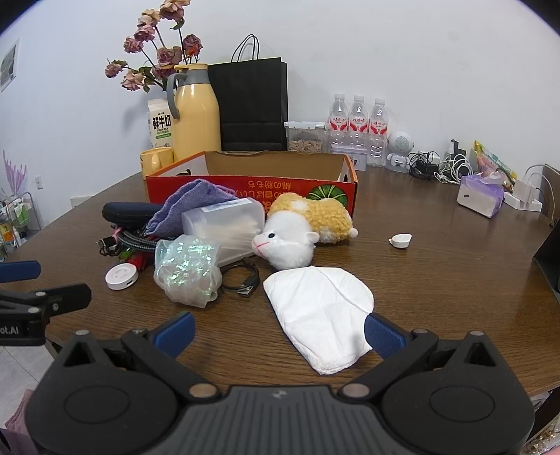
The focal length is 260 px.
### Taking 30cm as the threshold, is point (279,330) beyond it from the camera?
no

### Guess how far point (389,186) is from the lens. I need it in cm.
Depth: 57.7cm.

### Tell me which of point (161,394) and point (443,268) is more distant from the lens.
Point (443,268) is further away.

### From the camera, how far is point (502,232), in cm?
Looks like 37.8cm.

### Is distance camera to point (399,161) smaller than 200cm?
yes

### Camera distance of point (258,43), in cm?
Around 62.4cm.

